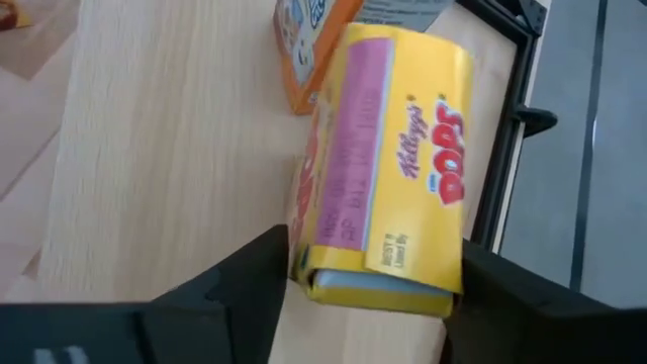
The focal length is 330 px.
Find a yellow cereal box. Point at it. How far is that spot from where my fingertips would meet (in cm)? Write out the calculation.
Where the fingertips would meet: at (358, 239), depth ≈ 10.9 cm
Yellow cereal box: at (376, 237), depth ≈ 7.6 cm
Forward = object depth - fingertip depth = 7.6 - 10.9 = -3.3 cm
Right of the fingertips ≈ 0.1 cm
Down from the fingertips ≈ -0.6 cm
Total distance = √(forward² + right² + down²) = √((-3.3)² + 0.1² + (-0.6)²) = 3.4 cm
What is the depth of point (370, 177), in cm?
8.0
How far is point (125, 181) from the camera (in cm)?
17.4
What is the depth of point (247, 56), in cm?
21.5
